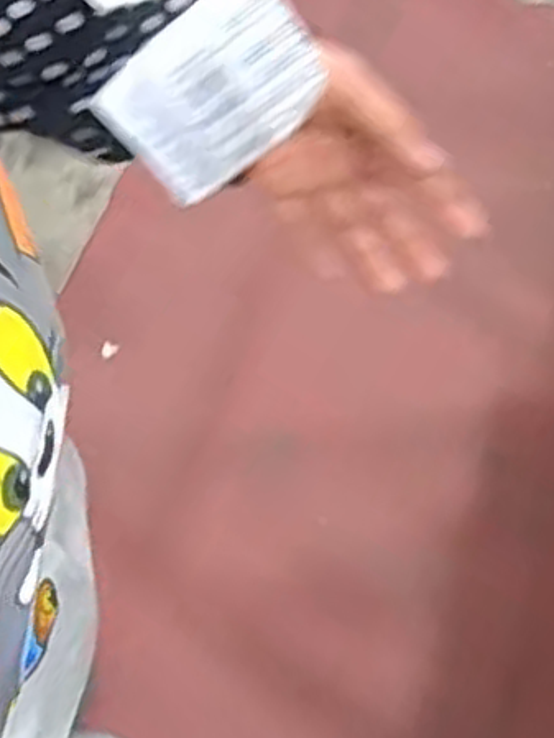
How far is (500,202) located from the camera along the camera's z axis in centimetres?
169.9

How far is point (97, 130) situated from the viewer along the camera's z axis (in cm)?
48.6

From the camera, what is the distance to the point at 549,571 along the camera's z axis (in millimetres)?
1396

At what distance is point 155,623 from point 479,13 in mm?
1241

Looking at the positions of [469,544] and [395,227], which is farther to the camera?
[469,544]

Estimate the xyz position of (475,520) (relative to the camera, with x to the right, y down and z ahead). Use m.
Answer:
(0.262, 0.195, 1.430)

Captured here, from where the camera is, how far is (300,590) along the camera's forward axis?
1.35 metres

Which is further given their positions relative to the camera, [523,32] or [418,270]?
[523,32]

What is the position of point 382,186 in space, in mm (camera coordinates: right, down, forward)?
(53, -93, 523)

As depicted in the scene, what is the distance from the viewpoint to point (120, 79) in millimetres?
463

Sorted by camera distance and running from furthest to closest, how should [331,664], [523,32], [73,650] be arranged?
[523,32] > [331,664] > [73,650]

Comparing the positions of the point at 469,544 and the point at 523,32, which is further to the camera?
the point at 523,32

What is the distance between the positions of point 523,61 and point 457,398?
2.274 ft

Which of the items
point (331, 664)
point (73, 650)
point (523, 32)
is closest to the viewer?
point (73, 650)

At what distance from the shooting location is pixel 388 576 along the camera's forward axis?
1387 mm

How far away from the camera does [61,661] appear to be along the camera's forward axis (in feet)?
1.64

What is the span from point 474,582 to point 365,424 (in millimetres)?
248

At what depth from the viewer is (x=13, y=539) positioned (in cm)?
31.9

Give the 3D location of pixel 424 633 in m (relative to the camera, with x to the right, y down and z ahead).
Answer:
(0.181, 0.322, 1.353)

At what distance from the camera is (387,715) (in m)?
1.29

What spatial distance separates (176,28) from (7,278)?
0.671 ft

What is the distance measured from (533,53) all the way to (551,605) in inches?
38.34

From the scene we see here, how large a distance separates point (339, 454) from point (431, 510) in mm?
141
